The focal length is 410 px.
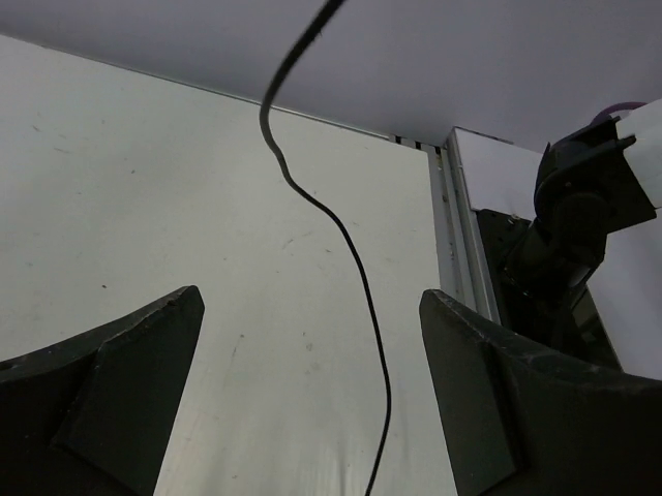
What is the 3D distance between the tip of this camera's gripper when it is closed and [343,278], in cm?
19.6

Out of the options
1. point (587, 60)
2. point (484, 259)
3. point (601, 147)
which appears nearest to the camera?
point (601, 147)

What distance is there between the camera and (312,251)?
35.8cm

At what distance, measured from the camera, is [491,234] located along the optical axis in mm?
428

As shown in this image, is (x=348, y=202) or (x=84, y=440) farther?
(x=348, y=202)

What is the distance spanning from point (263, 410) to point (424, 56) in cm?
47.2

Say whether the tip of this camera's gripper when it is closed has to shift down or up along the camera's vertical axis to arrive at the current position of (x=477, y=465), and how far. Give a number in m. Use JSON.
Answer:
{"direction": "down", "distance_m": 0.033}

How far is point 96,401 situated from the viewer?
8.4 cm

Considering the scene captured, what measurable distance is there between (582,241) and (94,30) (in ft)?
2.057

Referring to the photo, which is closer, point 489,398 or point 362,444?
point 489,398

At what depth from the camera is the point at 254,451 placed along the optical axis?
23.3cm

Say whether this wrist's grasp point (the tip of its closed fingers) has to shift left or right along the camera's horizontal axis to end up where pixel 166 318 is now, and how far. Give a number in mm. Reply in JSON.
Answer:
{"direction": "left", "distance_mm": 41}

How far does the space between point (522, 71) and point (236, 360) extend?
20.04 inches

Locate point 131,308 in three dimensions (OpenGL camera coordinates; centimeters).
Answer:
(-13.2, -3.9, -27.9)

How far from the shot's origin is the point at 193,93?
1.640ft

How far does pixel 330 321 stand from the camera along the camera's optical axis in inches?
12.19

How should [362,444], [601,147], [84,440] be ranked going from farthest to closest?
[601,147]
[362,444]
[84,440]

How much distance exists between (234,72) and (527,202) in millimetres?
421

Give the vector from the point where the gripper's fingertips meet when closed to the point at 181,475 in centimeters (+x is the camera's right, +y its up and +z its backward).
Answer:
(-7.1, -10.4, -6.7)

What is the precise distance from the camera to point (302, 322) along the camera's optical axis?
0.303 metres

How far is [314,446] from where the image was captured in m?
0.243

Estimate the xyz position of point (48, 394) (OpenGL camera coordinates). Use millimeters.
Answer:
(-48, -25, -70)

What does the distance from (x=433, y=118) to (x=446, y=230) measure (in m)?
0.214

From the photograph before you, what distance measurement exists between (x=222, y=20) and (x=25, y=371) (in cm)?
55.3

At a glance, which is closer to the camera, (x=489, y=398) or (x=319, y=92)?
(x=489, y=398)

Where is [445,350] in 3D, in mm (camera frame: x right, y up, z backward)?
(36, -29, -118)

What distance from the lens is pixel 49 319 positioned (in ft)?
0.849
